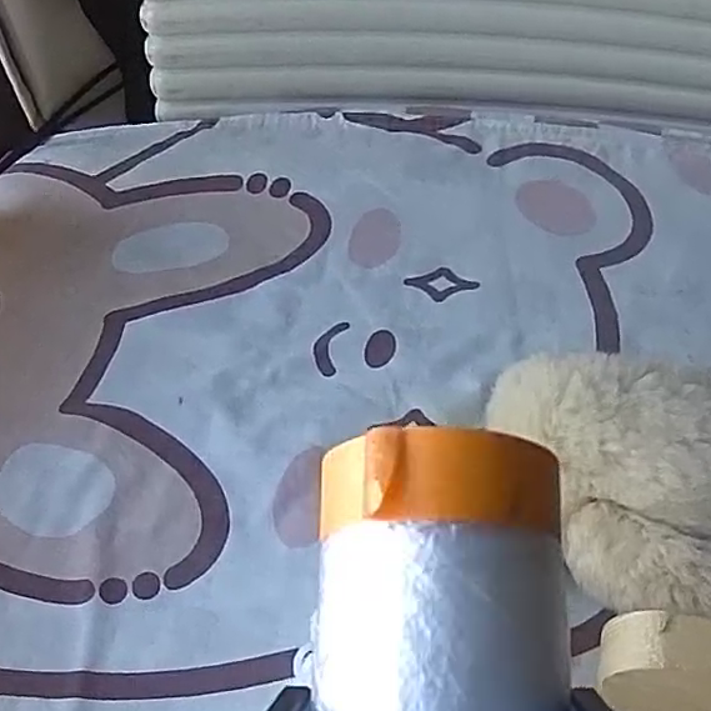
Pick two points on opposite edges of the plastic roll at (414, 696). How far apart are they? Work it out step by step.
Actual span ≈ 3.7 cm
Endpoints: (314, 696), (566, 696)
Apparent span = 566 - 314 = 252 px
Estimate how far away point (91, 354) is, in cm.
44.6
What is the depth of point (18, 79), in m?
0.521
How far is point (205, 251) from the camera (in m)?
0.491
